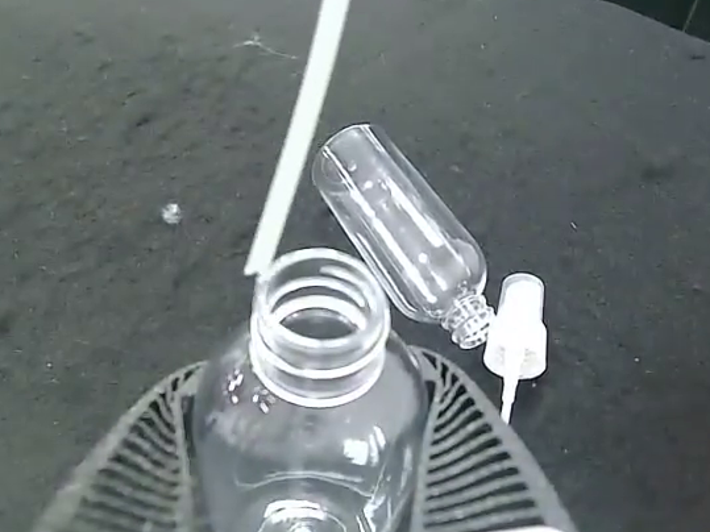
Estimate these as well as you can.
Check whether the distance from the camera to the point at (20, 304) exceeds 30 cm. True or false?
False
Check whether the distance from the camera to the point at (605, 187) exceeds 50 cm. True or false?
False
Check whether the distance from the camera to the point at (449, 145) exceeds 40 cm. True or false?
False
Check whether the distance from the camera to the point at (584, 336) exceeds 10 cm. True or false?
True
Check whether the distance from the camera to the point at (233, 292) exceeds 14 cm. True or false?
True
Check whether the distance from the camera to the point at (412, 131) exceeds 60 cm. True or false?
False
